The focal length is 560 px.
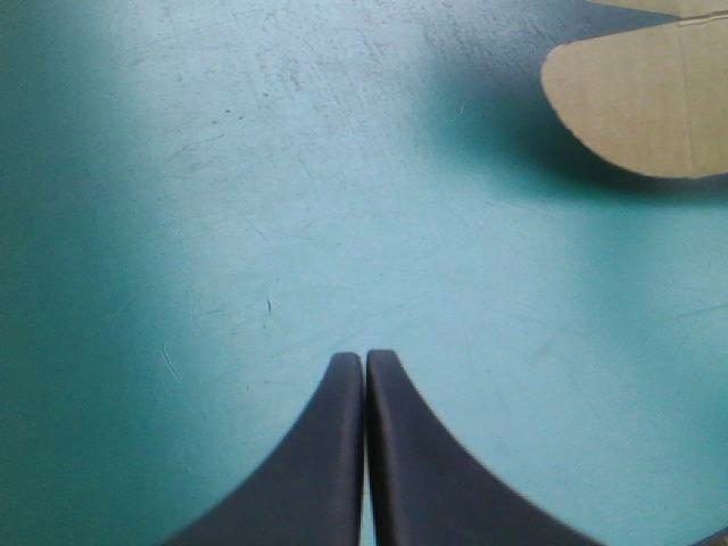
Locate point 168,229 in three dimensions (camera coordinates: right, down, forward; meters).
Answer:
(-0.102, -0.008, 0.303)

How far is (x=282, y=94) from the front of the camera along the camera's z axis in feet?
1.217

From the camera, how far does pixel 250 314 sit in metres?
0.280

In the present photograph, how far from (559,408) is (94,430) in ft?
0.682

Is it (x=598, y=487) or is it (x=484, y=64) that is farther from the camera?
(x=484, y=64)

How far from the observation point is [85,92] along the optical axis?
1.153 feet

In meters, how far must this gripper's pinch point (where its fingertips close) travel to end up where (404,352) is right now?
0.158

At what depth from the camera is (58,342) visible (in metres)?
0.262

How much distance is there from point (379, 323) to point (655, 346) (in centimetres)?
14.1

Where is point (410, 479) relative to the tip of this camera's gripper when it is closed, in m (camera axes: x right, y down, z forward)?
(0.005, -0.002, -0.049)

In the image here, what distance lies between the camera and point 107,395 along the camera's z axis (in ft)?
0.824

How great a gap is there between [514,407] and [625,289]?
9.8 cm

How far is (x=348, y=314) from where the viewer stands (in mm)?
285

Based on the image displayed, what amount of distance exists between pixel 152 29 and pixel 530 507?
40.6cm

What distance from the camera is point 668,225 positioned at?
33.4 centimetres

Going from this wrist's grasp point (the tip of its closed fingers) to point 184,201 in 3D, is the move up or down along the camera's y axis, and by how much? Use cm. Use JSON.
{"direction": "up", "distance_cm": 5.6}

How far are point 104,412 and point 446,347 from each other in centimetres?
15.9

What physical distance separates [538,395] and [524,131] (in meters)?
0.182

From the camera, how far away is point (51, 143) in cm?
32.6

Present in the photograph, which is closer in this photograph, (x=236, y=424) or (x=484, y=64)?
(x=236, y=424)

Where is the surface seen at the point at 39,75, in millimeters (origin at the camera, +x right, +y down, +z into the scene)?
(-200, -106, 355)

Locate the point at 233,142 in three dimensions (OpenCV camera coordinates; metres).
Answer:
(-0.076, -0.062, 0.343)

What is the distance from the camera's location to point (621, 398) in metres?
0.271

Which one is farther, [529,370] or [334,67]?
[334,67]

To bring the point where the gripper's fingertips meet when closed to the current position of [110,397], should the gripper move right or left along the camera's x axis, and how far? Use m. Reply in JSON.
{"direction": "left", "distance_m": 0.111}
